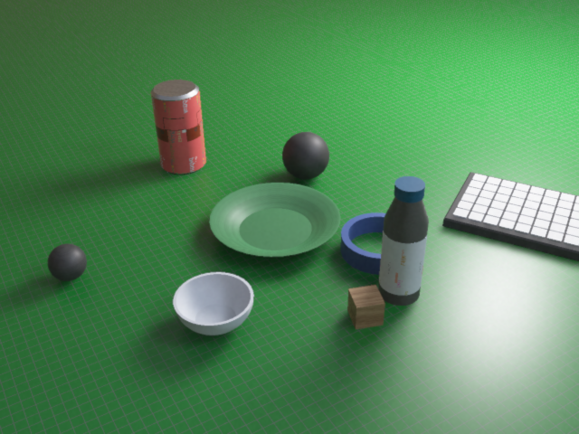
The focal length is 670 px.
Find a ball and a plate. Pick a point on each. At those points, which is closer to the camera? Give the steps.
Ball: at (67, 262), depth ≈ 73.9 cm
Plate: at (275, 219), depth ≈ 85.6 cm
Depths: 73.9 < 85.6
Closer to the camera: ball
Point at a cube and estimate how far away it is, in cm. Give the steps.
Position in the image: (365, 306)
Opposite edges: (363, 286), (369, 326)
Size in the image = √((369 − 363)² + (326 − 286)²) = 40 px
Actual size ≈ 4.2 cm
Depth = focal length × actual size / size in the image = 670 × 4.2 / 40 = 70.3 cm
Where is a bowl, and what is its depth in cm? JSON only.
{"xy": [213, 303], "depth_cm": 72.3}
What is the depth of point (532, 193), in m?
0.877
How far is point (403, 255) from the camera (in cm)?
68.4
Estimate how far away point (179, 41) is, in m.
1.428
